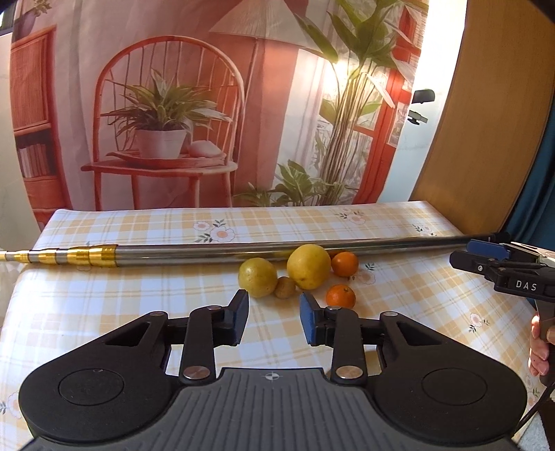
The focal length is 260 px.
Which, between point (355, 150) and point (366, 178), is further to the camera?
point (366, 178)

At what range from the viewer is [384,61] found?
1.853 ft

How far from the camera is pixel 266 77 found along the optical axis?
565 mm

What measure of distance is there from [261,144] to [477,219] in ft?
2.187

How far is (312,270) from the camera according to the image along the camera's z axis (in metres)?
0.306

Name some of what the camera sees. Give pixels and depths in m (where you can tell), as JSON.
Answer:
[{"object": "small brown fruit", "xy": [285, 287], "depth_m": 0.306}, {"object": "checked tablecloth", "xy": [139, 305], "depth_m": 0.266}, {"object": "wooden panel", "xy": [493, 120]}, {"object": "smaller yellow-green lemon", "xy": [258, 278], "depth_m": 0.288}, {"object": "large yellow lemon", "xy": [308, 266], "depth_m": 0.306}, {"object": "long telescopic metal pole", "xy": [278, 250], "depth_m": 0.349}]

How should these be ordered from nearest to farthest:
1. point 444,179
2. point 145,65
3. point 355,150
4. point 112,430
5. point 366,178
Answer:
point 112,430 → point 145,65 → point 444,179 → point 355,150 → point 366,178

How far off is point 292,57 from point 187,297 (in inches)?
23.33

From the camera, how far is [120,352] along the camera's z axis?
0.061 meters

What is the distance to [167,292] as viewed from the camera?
0.955 ft

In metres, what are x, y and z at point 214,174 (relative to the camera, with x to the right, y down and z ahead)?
(-0.164, -0.169, 0.709)

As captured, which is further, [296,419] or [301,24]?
[301,24]

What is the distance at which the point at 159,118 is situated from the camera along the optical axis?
0.572 metres

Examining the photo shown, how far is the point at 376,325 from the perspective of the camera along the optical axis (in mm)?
91

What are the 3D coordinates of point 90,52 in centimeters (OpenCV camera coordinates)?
(-45.2, -45.0, 40.1)

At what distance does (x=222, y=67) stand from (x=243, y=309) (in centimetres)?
60.8

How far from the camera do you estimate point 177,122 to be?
1.938 ft

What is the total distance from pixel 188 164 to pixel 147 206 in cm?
18.8
